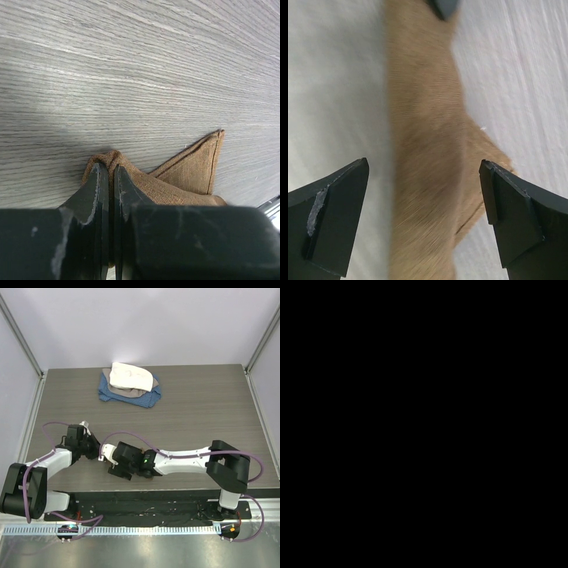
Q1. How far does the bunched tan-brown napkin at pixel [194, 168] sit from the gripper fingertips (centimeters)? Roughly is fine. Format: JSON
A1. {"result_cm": 13}

